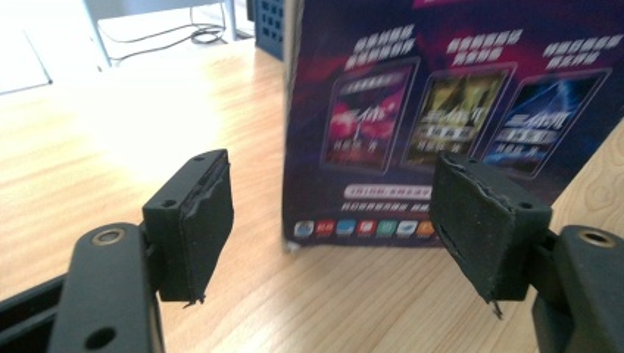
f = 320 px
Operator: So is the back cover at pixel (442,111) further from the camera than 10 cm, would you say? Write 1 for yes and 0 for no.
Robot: 1
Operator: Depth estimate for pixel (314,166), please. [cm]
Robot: It's about 18.5 cm away.
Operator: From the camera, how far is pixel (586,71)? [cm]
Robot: About 14.6 cm.
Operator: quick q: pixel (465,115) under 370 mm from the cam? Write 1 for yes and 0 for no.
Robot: 1
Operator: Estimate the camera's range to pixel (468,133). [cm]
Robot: Approximately 17.1 cm.
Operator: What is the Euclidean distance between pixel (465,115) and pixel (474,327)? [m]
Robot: ~0.133 m
